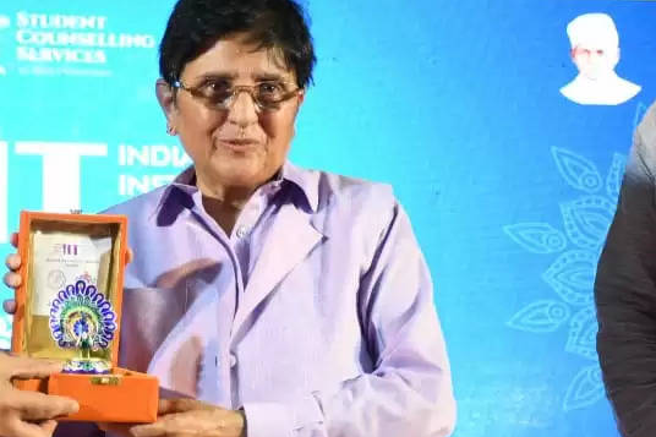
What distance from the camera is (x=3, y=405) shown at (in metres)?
1.66

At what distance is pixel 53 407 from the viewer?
1683 mm

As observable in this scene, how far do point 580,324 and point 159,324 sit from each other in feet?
7.59

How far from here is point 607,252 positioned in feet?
8.06

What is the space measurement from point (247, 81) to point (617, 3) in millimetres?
2385

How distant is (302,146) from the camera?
3976 millimetres

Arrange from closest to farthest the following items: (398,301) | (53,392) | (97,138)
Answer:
(53,392), (398,301), (97,138)

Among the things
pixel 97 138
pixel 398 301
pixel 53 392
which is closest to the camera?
pixel 53 392

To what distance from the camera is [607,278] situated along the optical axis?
2420 mm

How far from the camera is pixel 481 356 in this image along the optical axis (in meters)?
4.05

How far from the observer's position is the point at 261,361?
1.97 meters

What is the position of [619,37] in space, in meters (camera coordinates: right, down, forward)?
(0.81, -0.50, 4.19)

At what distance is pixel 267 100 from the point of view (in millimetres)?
2064

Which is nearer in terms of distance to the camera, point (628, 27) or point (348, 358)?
point (348, 358)

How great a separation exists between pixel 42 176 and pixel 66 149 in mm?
95

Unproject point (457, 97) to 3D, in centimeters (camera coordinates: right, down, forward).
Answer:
(35, -33, 408)

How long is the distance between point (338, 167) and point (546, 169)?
0.59m

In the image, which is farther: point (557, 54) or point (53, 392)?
point (557, 54)

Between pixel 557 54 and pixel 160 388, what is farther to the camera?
pixel 557 54

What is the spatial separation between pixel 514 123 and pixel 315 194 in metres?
2.10

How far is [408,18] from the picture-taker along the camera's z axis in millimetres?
4079

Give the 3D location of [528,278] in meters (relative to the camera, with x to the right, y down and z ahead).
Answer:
(0.54, 0.16, 4.10)

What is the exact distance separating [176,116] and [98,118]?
1.79 m
